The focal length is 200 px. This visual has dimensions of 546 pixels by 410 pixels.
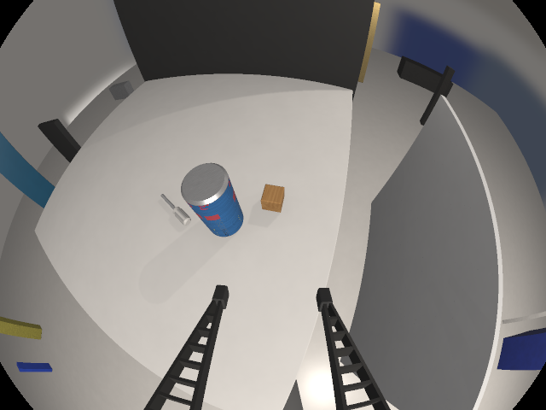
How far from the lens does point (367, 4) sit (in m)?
0.282

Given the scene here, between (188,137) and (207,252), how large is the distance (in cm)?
30.9

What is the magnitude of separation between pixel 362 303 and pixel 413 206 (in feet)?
1.640

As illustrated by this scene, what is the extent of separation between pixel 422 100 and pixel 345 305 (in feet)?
8.521

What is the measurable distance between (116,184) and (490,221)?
2.830 ft

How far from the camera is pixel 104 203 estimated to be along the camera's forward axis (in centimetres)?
37.3

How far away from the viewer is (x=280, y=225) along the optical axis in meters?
0.334

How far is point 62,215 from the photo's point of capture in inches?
14.28

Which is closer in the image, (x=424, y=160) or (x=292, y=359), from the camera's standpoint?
(x=292, y=359)

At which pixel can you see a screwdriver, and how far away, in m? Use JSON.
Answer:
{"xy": [178, 212], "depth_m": 0.333}

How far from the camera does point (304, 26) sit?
0.409 meters

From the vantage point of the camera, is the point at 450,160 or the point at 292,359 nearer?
the point at 292,359

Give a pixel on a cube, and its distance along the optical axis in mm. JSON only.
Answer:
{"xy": [272, 198], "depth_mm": 321}

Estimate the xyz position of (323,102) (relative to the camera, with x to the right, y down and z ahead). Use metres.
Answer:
(0.148, -0.298, 0.507)

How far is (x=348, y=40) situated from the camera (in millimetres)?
406

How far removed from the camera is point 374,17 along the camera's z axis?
1.105 m

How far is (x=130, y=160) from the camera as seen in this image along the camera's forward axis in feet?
1.432

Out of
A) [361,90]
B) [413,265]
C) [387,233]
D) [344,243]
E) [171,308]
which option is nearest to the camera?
[171,308]

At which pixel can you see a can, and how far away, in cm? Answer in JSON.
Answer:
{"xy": [212, 198], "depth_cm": 22.4}

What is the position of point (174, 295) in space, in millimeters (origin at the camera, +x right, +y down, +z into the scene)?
(-167, 154, 278)
